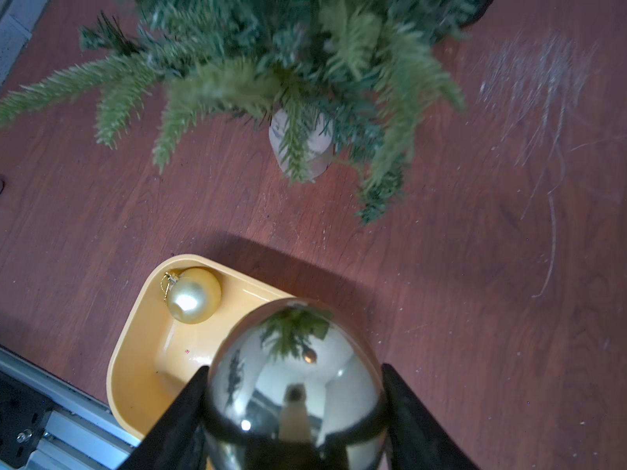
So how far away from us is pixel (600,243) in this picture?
30.8 cm.

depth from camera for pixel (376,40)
10.9 cm.

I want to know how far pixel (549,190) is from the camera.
32.1 cm.

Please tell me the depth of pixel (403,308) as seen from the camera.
30.7 cm.

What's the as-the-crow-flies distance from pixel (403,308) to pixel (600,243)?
22.1 cm.

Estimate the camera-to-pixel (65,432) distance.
30.4 cm.

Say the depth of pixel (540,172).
32.6 cm.

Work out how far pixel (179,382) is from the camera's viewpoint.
30.1 cm.

